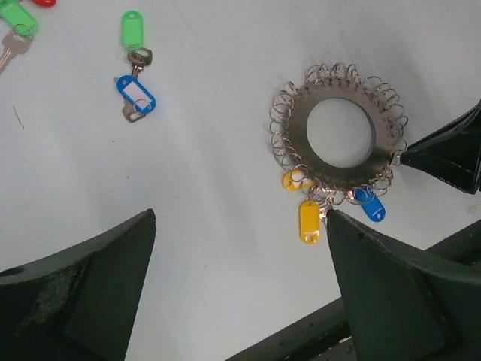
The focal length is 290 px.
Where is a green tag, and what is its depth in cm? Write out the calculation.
Pixel: (132, 22)
Edge pixels: (122, 30), (143, 30)
Size in pixels = 143 - 122 = 21 px
True size ≈ 2.2 cm
Distance = focal length · true size / size in pixels = 290 · 2.2 / 21 = 30.4 cm
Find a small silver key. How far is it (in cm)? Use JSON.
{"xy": [13, 47], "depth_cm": 30.2}
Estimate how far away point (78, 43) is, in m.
0.313
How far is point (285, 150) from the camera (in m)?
0.335
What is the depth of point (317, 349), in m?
0.319
